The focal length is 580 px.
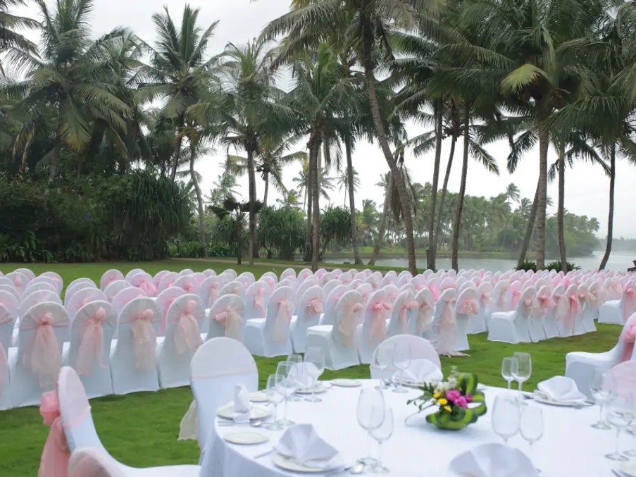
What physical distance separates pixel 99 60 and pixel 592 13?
1937cm

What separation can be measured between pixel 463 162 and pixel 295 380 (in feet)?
68.6

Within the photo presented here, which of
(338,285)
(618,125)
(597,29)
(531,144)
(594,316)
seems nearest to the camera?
(338,285)

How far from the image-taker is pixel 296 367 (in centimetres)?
305

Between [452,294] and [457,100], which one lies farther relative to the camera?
[457,100]

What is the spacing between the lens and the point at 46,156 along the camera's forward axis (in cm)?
3055

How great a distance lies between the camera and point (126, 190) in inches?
959

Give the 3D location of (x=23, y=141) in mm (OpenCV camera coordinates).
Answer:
(-13950, -4571, 27184)

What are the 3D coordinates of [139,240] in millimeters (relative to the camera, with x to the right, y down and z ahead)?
(-8017, 95, 25761)

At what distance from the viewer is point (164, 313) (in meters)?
7.17

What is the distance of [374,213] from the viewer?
71.6 meters

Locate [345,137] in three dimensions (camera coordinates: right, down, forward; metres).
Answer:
(1.18, -4.33, 24.81)

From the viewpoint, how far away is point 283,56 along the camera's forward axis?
1665cm

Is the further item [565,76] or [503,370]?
[565,76]

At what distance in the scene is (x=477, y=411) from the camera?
8.89ft

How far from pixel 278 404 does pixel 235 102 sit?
67.8 ft

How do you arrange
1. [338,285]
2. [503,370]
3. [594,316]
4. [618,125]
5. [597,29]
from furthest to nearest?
[597,29], [618,125], [594,316], [338,285], [503,370]

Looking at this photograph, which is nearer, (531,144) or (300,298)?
(300,298)

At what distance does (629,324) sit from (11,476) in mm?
5175

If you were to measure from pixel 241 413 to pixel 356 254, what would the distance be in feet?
83.5

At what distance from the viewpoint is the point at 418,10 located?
50.7 ft

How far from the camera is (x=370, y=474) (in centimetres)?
210

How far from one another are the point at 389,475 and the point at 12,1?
22.8 meters
